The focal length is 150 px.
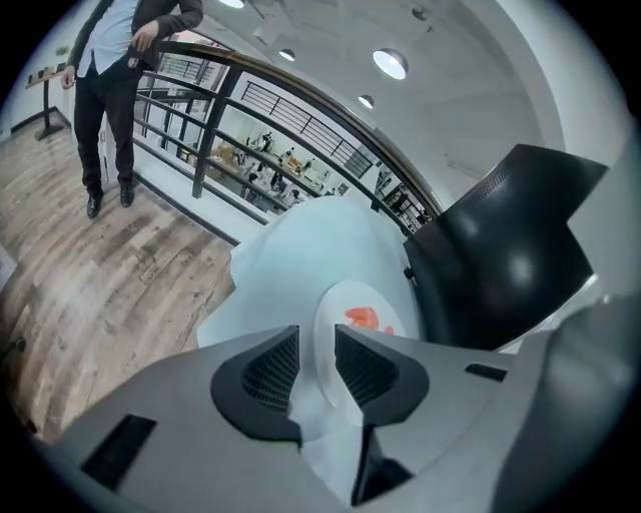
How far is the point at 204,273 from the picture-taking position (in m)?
0.70

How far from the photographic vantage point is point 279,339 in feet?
0.28

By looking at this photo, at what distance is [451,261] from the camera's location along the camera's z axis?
0.789 feet

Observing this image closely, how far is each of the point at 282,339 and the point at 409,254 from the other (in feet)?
1.19

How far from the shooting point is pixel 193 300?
586mm

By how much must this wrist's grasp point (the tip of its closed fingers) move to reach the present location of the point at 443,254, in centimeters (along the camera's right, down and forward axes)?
(25.3, -4.8, 15.3)

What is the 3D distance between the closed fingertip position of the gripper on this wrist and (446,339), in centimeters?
22.2

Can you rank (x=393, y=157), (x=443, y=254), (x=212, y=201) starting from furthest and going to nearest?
1. (x=212, y=201)
2. (x=393, y=157)
3. (x=443, y=254)

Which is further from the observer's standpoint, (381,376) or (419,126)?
(419,126)

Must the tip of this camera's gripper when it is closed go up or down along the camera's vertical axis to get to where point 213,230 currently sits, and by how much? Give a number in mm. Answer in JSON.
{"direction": "up", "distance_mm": 195}

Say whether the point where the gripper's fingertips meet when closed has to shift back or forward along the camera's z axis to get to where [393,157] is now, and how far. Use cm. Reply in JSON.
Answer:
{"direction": "forward", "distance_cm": 45.5}

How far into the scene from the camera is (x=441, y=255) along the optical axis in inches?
10.52

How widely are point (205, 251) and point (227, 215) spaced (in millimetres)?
294

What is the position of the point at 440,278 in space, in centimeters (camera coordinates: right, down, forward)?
(23.7, 5.0, 24.5)

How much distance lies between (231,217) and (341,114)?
0.88 m

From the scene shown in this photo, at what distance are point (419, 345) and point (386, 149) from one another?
732mm

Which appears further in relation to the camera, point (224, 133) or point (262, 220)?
point (262, 220)

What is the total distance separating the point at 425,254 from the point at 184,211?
1288 millimetres

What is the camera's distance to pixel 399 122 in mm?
3225

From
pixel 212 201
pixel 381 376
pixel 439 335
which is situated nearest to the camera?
pixel 381 376

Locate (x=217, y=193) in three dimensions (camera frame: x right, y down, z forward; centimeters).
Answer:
(-65.4, -38.5, 86.4)

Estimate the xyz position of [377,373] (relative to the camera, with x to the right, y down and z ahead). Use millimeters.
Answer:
(31, 63, 64)

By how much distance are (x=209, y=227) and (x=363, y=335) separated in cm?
110.3

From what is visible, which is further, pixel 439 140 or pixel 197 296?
pixel 439 140

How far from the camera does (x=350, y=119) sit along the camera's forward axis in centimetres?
49.8

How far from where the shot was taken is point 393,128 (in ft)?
11.56

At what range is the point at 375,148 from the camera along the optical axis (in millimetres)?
561
